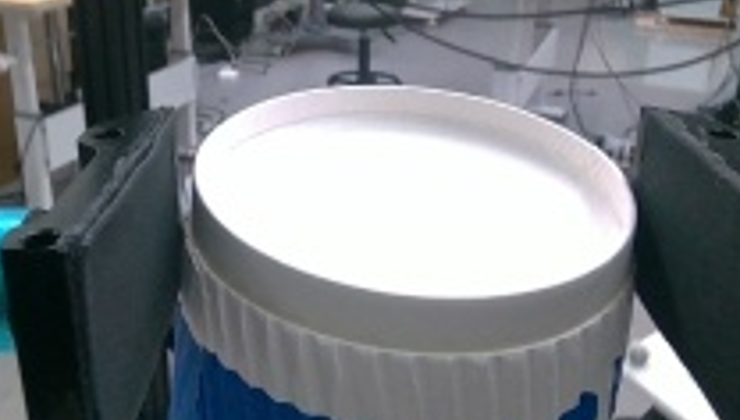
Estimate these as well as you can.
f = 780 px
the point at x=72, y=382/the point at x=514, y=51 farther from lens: the point at x=514, y=51
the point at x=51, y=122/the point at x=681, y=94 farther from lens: the point at x=681, y=94
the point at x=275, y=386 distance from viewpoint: 3.4 in
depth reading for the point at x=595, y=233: 3.8 in
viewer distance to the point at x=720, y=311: 3.4 in
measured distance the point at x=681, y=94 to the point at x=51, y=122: 100.5 in
